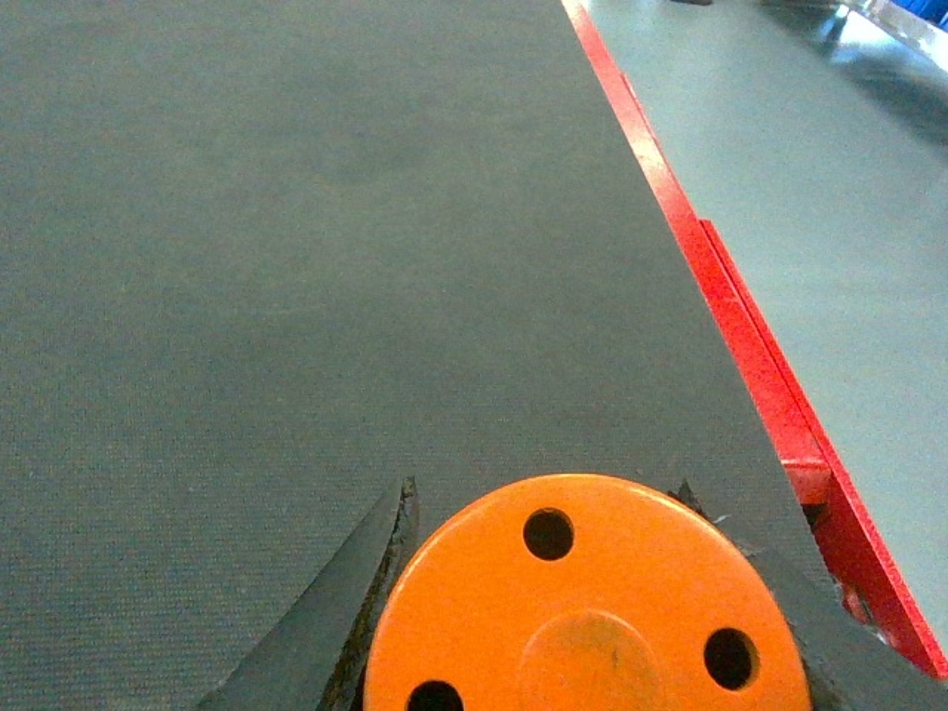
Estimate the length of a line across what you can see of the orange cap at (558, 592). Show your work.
Physical size: about 4.3 cm
Edge pixels: (391, 592), (770, 592)
Size in the image = 770 - 391 = 379 px
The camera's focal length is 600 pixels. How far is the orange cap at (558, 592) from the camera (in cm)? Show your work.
Depth = focal length * physical size / size in the image = 600 * 4.3 / 379 = 6.8 cm
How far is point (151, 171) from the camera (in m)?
0.421
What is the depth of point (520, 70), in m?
0.617
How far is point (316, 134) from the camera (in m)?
0.484
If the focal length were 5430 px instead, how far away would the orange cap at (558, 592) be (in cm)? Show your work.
Depth = focal length * physical size / size in the image = 5430 * 4.3 / 379 = 61.6 cm
